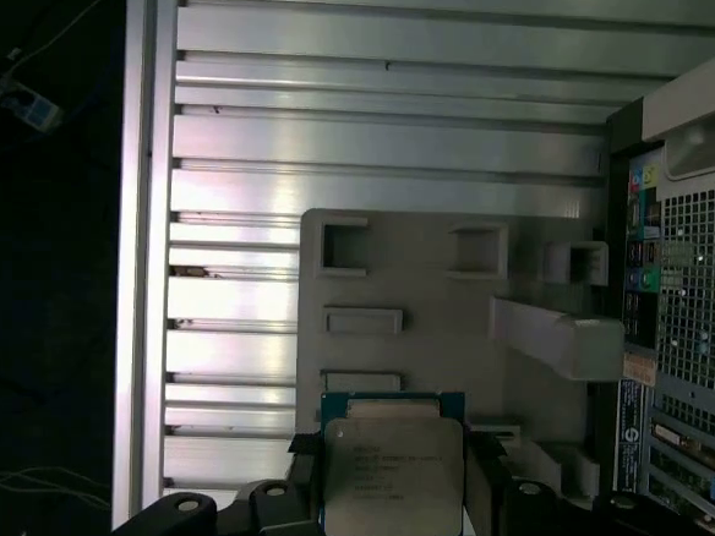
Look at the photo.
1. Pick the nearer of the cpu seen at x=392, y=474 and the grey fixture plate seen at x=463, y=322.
cpu
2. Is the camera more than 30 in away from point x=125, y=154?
No
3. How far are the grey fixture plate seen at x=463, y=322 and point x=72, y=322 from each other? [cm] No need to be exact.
111
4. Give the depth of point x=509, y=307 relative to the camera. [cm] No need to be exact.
32
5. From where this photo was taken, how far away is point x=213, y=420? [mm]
363
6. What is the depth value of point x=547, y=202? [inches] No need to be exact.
14
